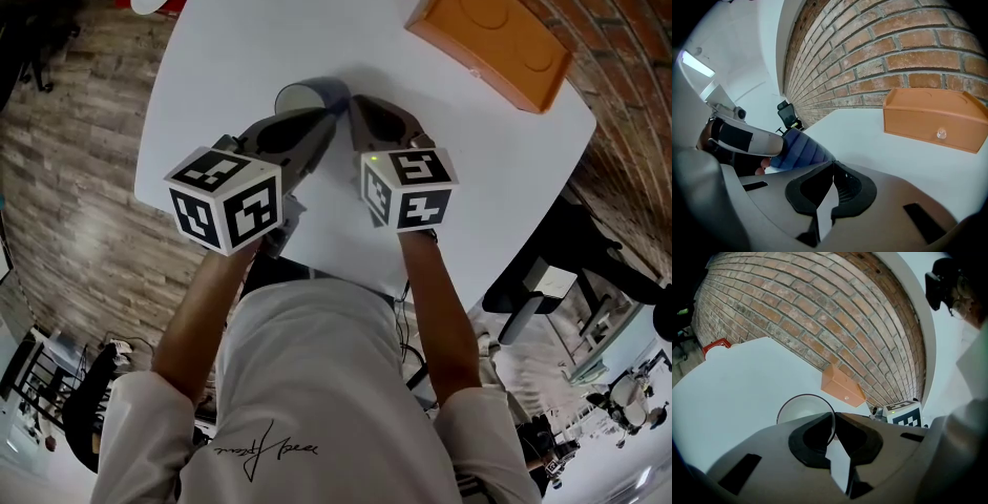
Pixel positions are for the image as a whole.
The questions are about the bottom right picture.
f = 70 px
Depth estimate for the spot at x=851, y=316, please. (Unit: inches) 10.5 inches.
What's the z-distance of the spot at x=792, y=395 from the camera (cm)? 19.0 centimeters.
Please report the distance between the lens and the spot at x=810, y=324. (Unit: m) 0.275 meters.
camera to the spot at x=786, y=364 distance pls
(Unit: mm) 251 millimeters.
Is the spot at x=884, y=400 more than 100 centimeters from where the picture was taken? No.
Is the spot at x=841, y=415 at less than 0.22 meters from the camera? Yes.
